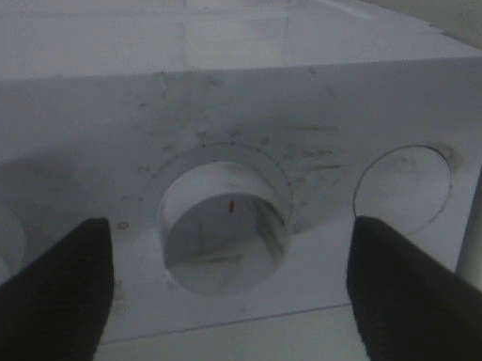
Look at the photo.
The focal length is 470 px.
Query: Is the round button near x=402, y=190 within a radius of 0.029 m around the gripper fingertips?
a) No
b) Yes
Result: a
